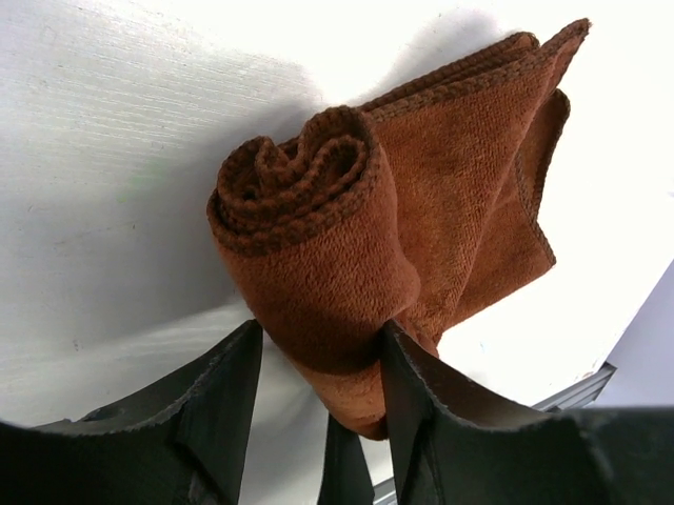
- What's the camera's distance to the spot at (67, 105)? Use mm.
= 101
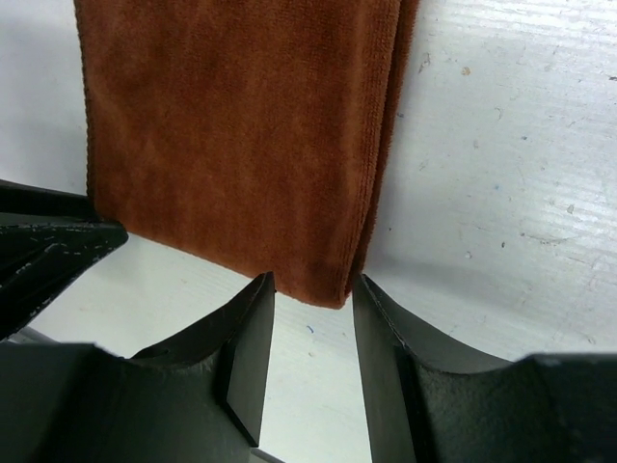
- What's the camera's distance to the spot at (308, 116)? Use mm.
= 152
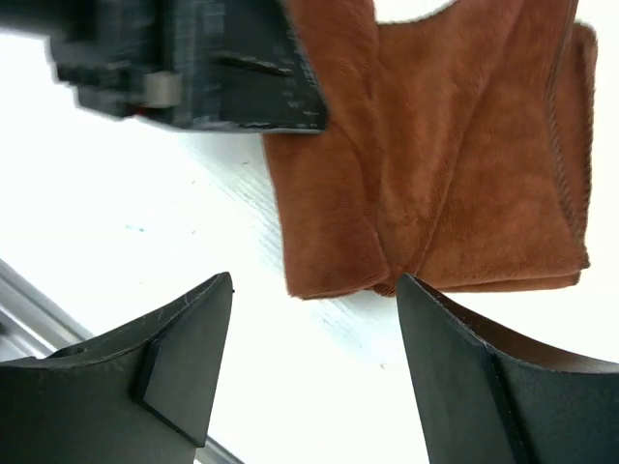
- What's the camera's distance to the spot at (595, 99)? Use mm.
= 203
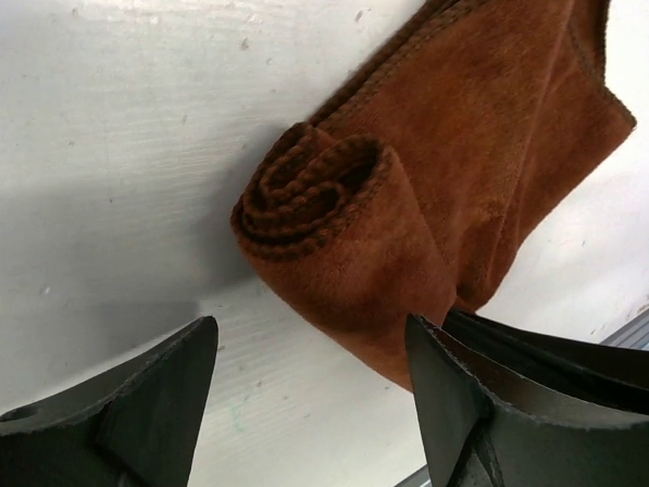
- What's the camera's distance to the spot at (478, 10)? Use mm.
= 157
